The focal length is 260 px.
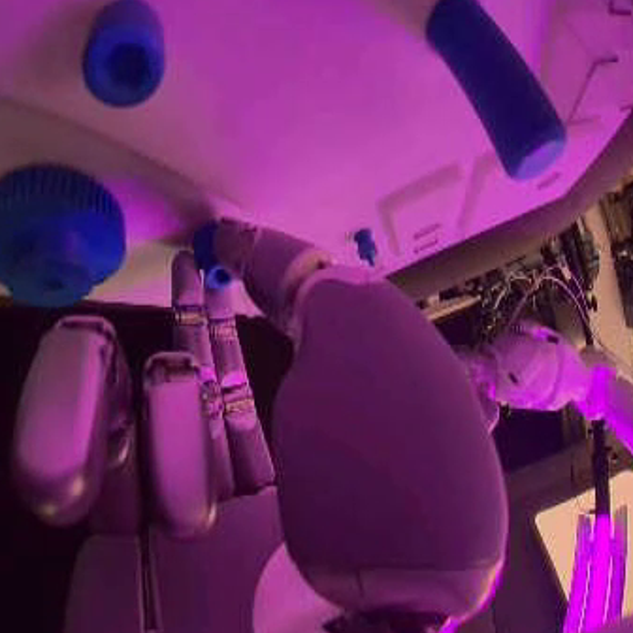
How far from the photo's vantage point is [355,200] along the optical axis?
0.14 m

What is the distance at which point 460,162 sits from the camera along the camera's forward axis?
128mm

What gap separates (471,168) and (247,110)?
0.14m

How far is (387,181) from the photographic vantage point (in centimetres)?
13.1

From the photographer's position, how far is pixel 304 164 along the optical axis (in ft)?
0.33

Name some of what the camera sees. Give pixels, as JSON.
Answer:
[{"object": "ridged blue gear", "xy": [51, 234]}, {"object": "plain blue knob", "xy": [125, 51]}]

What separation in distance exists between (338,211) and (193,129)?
92 mm

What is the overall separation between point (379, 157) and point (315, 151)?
0.110 feet

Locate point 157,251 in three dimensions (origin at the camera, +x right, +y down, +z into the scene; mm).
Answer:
(-81, -29, 114)

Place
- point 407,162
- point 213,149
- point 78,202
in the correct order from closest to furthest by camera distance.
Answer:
point 78,202
point 213,149
point 407,162

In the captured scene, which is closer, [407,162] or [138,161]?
[138,161]

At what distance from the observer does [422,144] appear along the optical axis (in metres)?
0.11

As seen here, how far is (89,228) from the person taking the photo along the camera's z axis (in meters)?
0.06

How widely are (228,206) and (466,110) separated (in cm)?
11.3

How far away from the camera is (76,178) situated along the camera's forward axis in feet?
0.18

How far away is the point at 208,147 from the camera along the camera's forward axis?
2.98 inches

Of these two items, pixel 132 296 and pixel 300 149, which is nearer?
pixel 300 149

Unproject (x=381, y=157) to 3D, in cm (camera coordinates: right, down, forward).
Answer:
(3.1, -5.9, 11.1)
